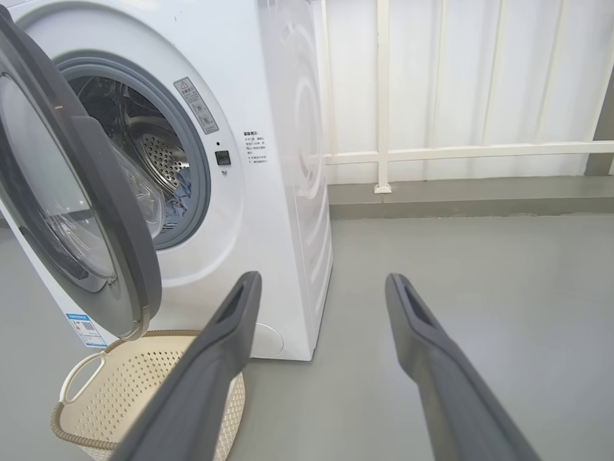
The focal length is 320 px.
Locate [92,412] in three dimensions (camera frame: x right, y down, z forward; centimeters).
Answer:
(-37.1, 31.4, 53.2)

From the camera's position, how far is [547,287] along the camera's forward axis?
778 millimetres

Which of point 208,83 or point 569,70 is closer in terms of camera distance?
point 208,83

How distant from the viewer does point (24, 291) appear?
3.515 ft

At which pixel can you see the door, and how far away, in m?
(116, 211), 0.290 m

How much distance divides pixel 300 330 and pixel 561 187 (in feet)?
3.99

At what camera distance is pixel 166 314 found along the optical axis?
64.1 centimetres

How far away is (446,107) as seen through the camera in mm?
1153

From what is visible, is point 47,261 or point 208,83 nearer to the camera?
point 208,83

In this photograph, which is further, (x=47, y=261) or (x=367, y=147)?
(x=367, y=147)

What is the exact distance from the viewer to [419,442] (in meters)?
0.49

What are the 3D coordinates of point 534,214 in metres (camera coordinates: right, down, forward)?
(0.858, -0.061, 1.149)

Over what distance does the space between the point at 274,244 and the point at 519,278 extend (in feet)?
2.31

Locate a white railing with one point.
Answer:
(480,150)

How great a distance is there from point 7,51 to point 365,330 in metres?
0.72

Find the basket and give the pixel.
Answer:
[77, 435]

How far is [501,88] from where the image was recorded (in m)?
1.10

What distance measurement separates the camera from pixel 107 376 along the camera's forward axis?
0.57m

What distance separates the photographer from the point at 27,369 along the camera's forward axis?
743 mm

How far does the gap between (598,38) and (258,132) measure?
1291 mm
